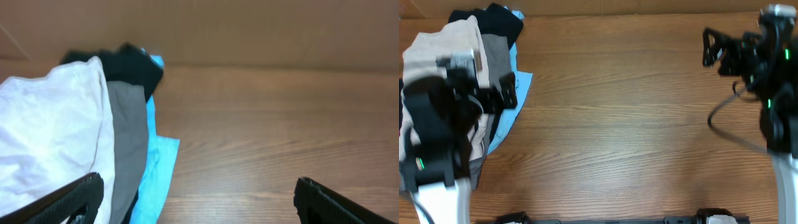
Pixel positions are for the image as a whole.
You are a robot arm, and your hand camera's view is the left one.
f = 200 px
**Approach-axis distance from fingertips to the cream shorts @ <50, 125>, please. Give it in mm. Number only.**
287

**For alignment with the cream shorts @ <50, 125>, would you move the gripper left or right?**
left

